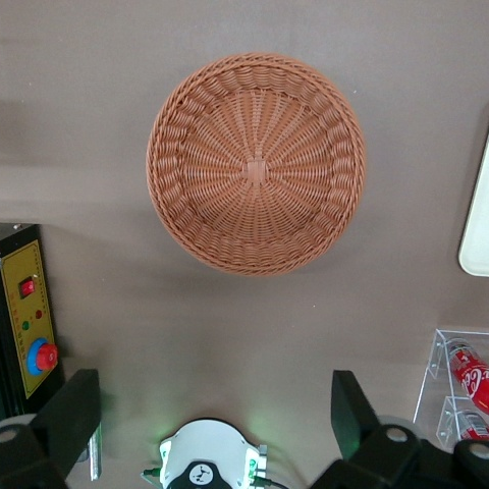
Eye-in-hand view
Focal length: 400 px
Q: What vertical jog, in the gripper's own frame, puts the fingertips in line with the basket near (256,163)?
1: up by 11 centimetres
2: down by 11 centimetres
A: 1
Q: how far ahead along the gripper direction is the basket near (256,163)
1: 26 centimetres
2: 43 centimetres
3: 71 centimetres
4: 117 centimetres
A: 2
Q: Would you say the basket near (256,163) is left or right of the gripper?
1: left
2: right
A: 2
